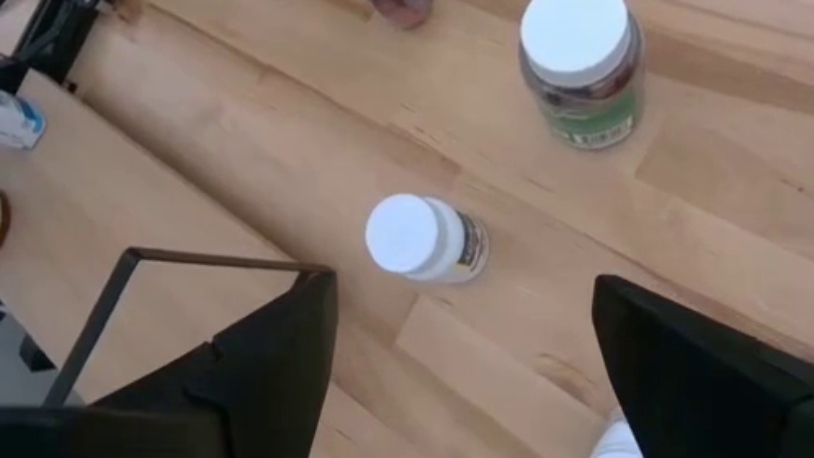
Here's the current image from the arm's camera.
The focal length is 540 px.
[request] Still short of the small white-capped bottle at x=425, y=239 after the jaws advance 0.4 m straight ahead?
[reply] no
